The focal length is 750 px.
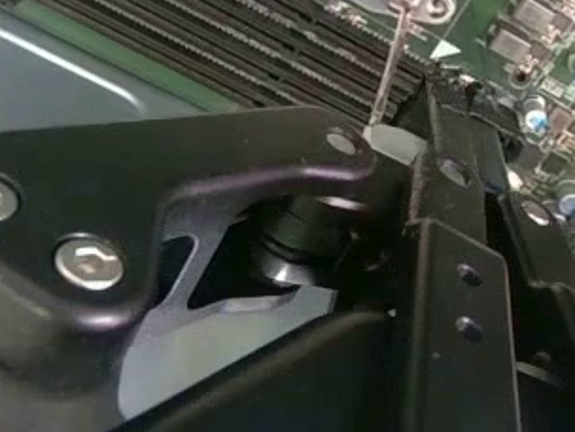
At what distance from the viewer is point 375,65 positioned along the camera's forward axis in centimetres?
20.9

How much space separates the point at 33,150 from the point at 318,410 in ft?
0.131

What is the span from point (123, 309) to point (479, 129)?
0.092 meters

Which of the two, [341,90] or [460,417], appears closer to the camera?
[460,417]

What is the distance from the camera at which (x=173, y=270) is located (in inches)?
3.79

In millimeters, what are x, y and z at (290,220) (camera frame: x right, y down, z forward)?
(1, 1, 107)

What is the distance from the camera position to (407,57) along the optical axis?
0.675 feet

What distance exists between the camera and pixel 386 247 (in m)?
0.108

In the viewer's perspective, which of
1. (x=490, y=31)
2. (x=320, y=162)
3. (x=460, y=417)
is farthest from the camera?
(x=490, y=31)

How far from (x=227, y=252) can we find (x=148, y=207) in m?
0.029

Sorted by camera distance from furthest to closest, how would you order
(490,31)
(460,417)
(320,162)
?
(490,31), (320,162), (460,417)

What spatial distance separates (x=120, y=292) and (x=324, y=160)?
41 mm

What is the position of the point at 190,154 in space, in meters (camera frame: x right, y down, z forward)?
(-0.012, -0.008, 0.093)

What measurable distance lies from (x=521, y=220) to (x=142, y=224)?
6.4 centimetres

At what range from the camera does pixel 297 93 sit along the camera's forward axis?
21.8cm

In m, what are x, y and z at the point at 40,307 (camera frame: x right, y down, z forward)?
(-0.021, 0.008, 0.068)

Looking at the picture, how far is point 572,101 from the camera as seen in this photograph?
0.207 meters

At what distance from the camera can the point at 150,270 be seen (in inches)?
2.98

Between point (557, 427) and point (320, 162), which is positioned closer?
point (557, 427)

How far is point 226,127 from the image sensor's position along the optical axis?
101 mm

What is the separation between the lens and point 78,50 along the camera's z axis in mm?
220

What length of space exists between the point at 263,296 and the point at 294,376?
1.25 inches
